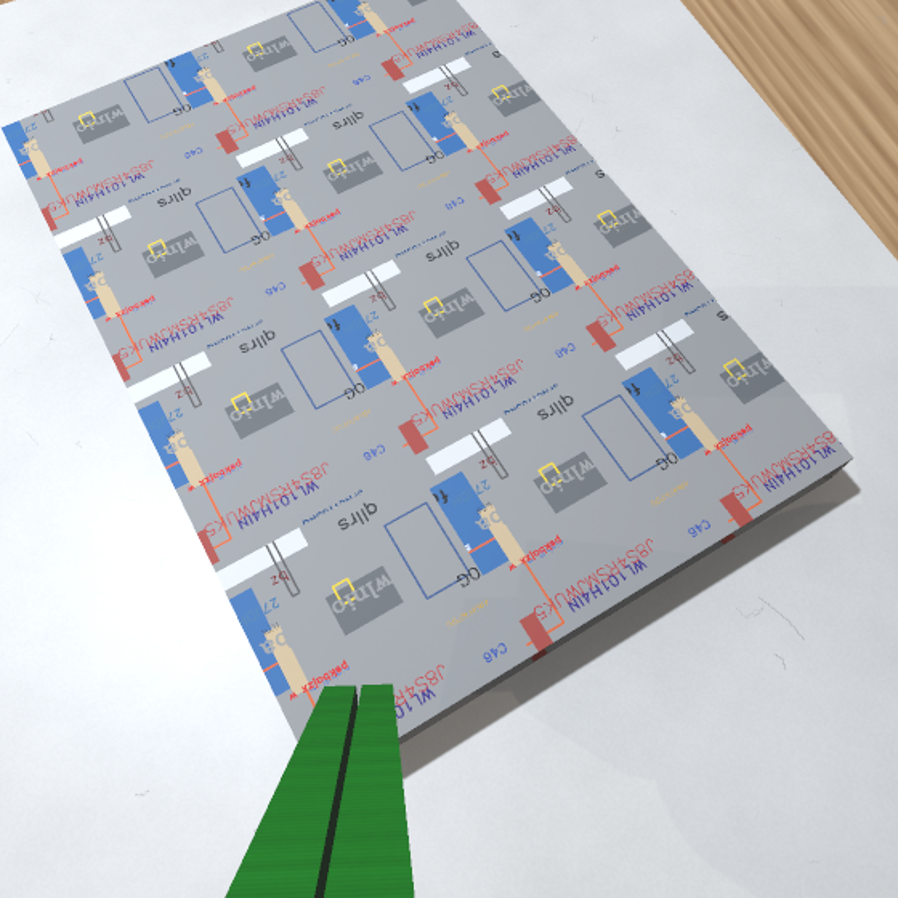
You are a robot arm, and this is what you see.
- Compute the depth of the book located at (406, 350) in camera coordinates. Reply in plain English.
- It's 0.213 m away.
- how far to the spot at (283, 284) from the fingertips
Reply in plain English.
- Roughly 0.143 m.
- Is the gripper's aim off the spot at (687, 789) by no more than 0.05 m?
- no
- Which way is the spot at (198, 364) from the hand, and how far along each of the hand's axes? Reply in plain English.
- Looks like 0.050 m left, 0.025 m up and 0.118 m forward.
- The book located at (406, 350) is the target. How far do I shift sideways and vertically to align? Reply in plain English.
- It needs 0.004 m right and 0.029 m up.
